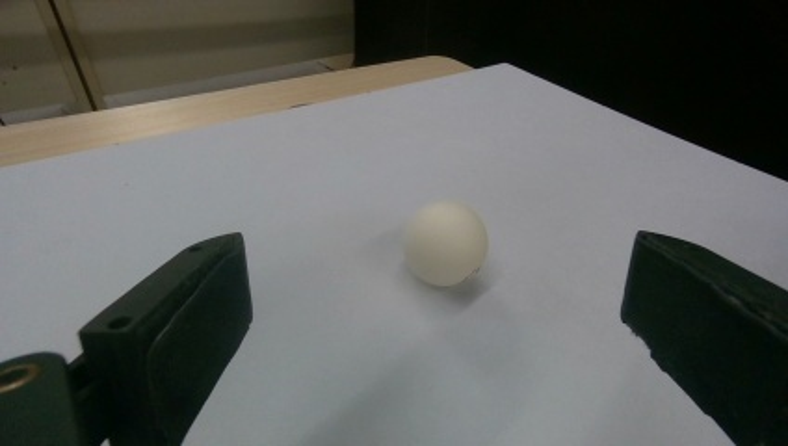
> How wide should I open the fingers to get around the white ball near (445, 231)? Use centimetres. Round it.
4cm
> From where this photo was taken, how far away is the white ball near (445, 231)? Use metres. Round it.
0.17m
